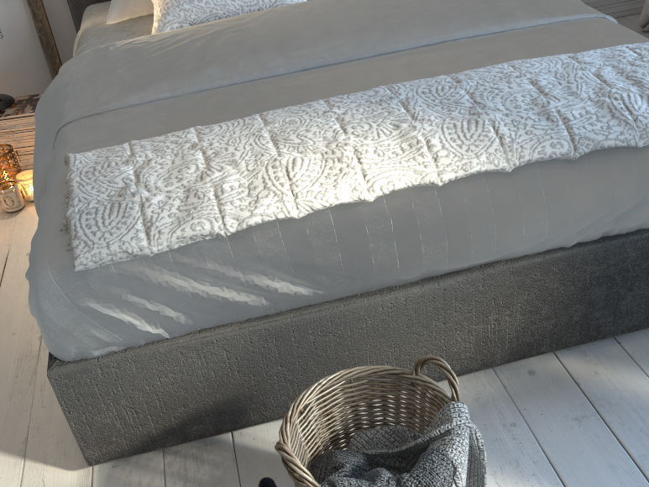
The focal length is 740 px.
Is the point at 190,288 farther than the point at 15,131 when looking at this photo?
No

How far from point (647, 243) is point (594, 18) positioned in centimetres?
82

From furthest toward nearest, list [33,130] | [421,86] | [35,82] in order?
[35,82]
[33,130]
[421,86]

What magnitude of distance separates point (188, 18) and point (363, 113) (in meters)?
1.10

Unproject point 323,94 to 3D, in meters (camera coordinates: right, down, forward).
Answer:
(0.00, -0.36, 1.82)

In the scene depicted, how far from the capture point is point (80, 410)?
4.95 feet

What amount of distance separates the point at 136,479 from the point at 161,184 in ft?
2.13

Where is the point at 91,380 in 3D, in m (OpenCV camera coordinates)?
(-0.46, 0.27, 1.48)

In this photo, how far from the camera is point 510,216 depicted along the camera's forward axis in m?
1.47

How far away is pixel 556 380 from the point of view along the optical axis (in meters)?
1.70

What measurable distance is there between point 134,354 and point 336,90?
2.64ft

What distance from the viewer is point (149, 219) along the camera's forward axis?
1389mm

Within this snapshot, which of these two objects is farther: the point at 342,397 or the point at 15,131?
the point at 15,131

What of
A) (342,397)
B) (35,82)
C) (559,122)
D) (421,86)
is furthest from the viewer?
(35,82)

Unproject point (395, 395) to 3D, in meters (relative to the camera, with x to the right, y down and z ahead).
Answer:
(0.14, 0.29, 1.40)

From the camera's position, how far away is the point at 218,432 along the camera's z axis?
162 cm

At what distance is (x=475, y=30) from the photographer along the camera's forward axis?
208cm

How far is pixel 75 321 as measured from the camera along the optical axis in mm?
1408

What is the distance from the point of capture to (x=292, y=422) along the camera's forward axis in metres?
1.30

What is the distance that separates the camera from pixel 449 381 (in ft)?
4.20

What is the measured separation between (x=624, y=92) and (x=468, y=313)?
561mm

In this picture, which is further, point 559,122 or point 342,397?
point 559,122

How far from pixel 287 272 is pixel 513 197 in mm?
467
